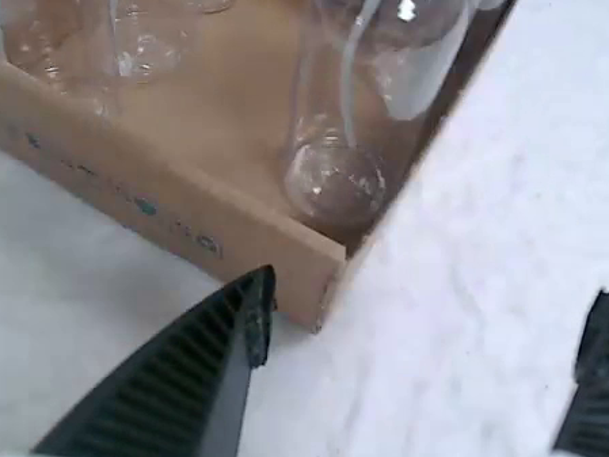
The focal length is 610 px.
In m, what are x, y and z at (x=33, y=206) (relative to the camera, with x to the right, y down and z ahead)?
(-0.096, -0.008, 0.221)

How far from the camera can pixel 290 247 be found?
0.16m

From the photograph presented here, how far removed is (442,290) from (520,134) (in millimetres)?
90

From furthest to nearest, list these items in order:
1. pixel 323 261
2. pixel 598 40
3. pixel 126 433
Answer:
pixel 598 40, pixel 323 261, pixel 126 433

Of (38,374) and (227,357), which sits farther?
(38,374)

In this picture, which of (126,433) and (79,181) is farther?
(79,181)

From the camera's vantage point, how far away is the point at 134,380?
3.85 inches

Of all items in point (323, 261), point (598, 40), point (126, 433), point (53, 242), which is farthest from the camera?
point (598, 40)

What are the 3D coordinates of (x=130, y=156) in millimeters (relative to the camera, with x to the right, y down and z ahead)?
(-48, -20, 172)

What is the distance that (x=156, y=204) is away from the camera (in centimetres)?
18.8

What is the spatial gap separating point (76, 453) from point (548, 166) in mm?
231

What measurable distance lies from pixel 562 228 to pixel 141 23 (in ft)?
0.65

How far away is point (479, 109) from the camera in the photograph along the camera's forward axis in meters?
0.27

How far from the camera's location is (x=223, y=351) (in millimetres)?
108

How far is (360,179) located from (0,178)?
13.0 cm

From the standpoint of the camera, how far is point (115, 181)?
0.626 feet

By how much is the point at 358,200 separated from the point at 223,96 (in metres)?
0.08

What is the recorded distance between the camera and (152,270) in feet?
0.70

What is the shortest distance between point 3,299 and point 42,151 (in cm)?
4.9

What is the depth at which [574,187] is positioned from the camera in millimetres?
256

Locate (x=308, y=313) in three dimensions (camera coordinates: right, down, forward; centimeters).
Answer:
(0.1, 2.7, 19.2)

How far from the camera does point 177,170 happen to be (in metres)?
0.16
